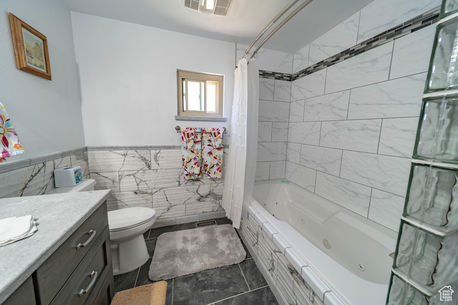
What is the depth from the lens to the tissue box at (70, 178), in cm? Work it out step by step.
Edge pixels: (54, 176), (82, 176)
Physical size across the line of sight ~ 22.1 cm
Size in the image = 82 - 54 = 28 px
Focal length ~ 160 px
Distance from the camera = focal length * physical size / size in the image = 160 * 22.1 / 28 = 126.3 cm
